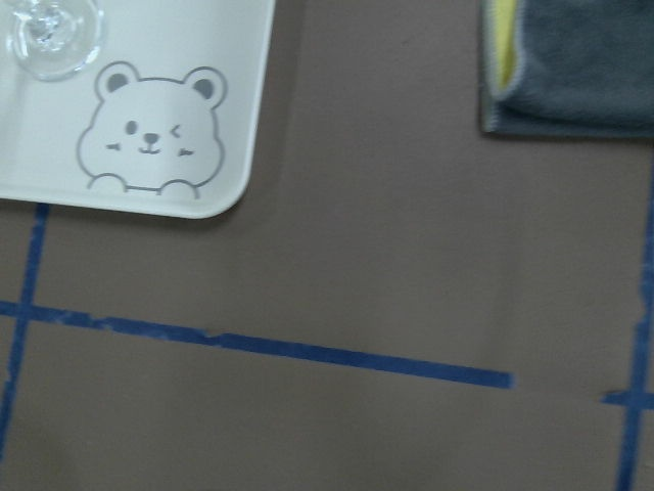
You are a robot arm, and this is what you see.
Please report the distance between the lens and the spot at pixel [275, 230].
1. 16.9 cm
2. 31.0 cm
2.
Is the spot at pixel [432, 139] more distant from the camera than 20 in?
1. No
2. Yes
1.
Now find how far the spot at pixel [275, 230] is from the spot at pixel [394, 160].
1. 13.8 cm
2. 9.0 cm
2.
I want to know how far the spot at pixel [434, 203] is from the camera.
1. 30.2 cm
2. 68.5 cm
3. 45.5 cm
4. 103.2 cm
1.
